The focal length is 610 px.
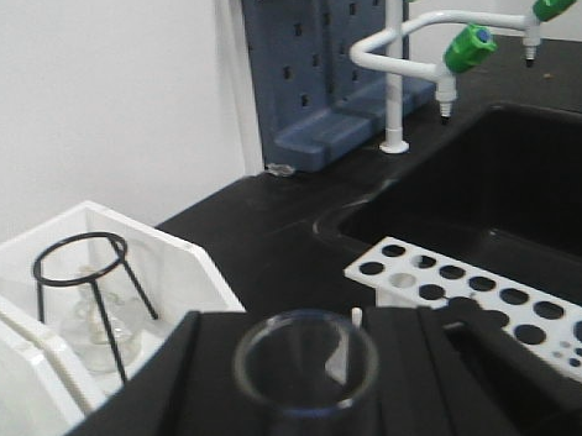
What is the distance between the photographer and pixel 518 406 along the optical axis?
0.184m

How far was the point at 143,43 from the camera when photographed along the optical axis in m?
0.747

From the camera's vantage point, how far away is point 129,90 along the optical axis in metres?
0.750

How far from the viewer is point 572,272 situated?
999 mm

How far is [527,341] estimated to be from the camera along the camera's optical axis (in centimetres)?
45.2

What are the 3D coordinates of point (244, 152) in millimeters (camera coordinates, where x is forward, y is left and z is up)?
(928, 70, 100)

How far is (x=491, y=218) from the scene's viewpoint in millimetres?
1135

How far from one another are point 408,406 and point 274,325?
0.023m

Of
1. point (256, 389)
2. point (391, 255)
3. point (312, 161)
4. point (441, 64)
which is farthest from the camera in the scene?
point (312, 161)

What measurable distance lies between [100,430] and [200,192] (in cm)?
81.6

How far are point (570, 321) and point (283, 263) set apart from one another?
0.347 m

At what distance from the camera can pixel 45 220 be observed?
2.346ft

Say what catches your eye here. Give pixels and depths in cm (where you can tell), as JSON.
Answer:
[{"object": "white rack", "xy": [489, 303]}, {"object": "black worktop", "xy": [273, 224], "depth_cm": 81.1}, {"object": "upright glass test tube", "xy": [304, 426]}, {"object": "sink", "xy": [570, 198], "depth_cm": 102.8}]

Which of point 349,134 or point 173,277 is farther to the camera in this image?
point 349,134

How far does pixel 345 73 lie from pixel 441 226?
30.7 cm

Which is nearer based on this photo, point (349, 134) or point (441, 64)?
point (441, 64)

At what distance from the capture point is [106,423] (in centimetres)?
8.1

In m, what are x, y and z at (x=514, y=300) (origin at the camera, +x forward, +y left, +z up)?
(0.493, -0.183, -0.068)
